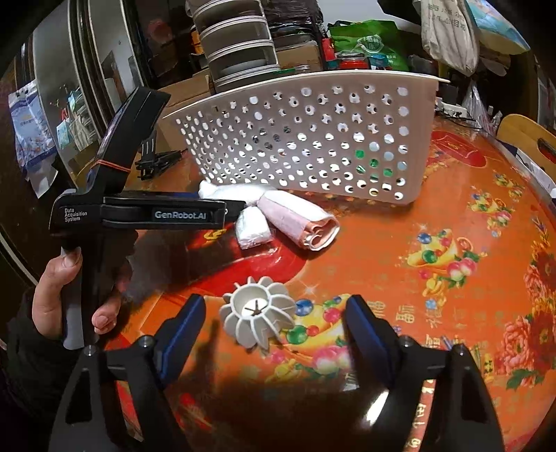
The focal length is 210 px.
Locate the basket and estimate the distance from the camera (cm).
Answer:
[313,139], 15.6 cm

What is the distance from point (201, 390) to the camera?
104 mm

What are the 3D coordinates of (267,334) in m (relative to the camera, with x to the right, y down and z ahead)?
(-0.005, 0.055, 0.113)

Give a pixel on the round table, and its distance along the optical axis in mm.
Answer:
(452, 261), 125 mm

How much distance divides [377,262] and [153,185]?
0.430 m

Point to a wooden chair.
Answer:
(528, 139)

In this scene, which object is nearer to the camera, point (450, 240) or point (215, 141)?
point (450, 240)

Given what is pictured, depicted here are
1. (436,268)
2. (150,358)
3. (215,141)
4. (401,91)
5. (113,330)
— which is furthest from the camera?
(215,141)

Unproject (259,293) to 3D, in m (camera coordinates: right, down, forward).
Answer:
(-0.009, 0.031, 0.117)

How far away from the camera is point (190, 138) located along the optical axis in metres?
0.216

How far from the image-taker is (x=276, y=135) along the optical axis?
6.72 inches

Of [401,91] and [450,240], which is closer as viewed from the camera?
[401,91]

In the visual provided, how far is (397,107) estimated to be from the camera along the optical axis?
0.349 feet

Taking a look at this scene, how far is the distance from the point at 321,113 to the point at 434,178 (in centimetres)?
17.4

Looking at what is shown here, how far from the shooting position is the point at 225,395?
10.1 cm

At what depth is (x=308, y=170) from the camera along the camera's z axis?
185 mm

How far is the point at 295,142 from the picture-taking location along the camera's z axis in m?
0.166

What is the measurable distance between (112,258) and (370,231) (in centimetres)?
20.8

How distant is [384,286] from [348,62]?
63.9 cm

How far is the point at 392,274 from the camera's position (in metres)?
0.136
